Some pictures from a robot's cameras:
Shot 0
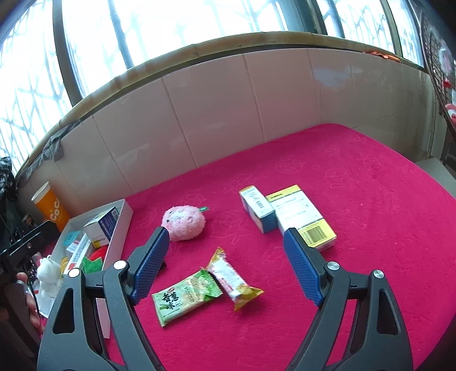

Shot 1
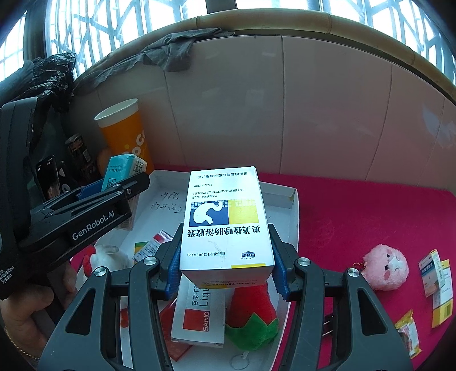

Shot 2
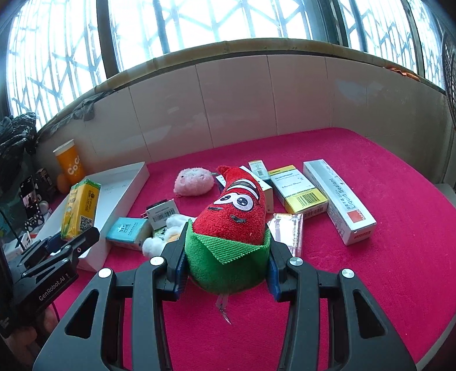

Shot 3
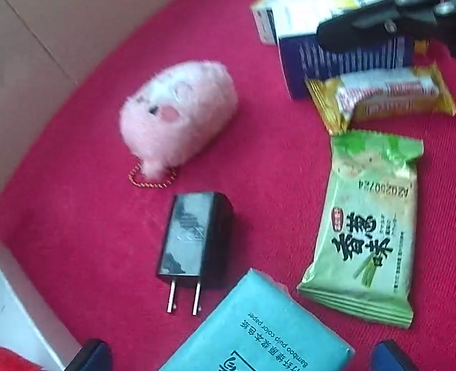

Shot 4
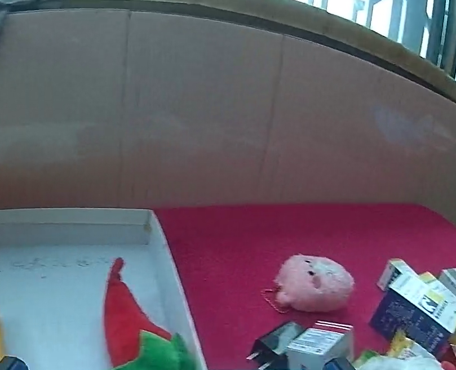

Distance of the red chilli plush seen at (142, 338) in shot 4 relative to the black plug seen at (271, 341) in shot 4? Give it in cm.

Measured in 3D, the distance from the black plug seen at (271, 341) in shot 4 to the red chilli plush seen at (142, 338) in shot 4 is 10.8 cm.

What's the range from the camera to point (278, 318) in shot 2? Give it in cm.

Measured from the camera, point (278, 318) in shot 2 is 13.4 cm away.

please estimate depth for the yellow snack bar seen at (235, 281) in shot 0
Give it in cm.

The camera depth at the yellow snack bar seen at (235, 281) in shot 0 is 17.3 cm.

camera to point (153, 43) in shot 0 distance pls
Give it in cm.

The camera sees point (153, 43) in shot 0 at a depth of 41.6 cm.

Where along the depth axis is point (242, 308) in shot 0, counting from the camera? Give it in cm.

Point (242, 308) in shot 0 appears at a camera distance of 16.4 cm.

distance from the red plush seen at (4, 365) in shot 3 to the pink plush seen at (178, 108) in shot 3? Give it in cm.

Between the red plush seen at (4, 365) in shot 3 and the pink plush seen at (178, 108) in shot 3, the distance is 16.9 cm.

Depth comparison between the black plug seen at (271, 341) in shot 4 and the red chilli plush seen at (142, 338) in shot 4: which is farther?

Seen from the camera, of the black plug seen at (271, 341) in shot 4 and the red chilli plush seen at (142, 338) in shot 4 the further one is the black plug.

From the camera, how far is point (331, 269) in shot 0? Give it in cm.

Point (331, 269) in shot 0 appears at a camera distance of 6.5 cm.

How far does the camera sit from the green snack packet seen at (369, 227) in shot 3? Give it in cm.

The green snack packet seen at (369, 227) in shot 3 appears at a camera distance of 12.2 cm.

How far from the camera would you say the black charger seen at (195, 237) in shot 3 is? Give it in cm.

From the lens, the black charger seen at (195, 237) in shot 3 is about 13.5 cm away.

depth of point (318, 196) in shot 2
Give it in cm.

The camera sees point (318, 196) in shot 2 at a depth of 23.5 cm.

